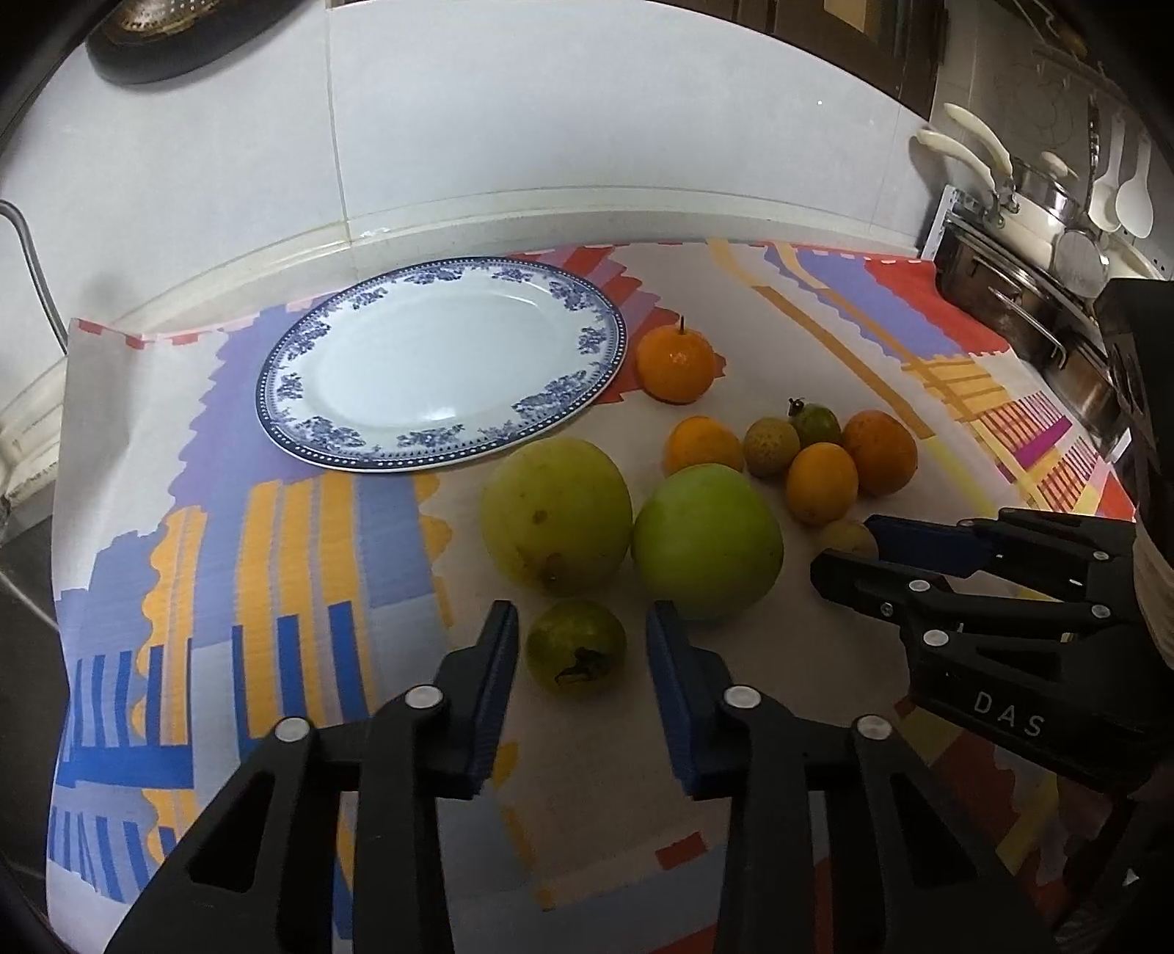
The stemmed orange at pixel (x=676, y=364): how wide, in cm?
4.1 centimetres
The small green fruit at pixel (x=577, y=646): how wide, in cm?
2.9 centimetres
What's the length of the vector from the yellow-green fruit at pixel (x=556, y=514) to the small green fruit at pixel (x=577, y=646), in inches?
1.4 inches
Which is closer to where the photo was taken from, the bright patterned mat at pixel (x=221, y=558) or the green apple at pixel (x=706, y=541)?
the green apple
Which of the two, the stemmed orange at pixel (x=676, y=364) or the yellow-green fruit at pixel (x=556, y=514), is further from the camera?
the stemmed orange
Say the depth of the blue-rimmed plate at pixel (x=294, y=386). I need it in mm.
210 millimetres
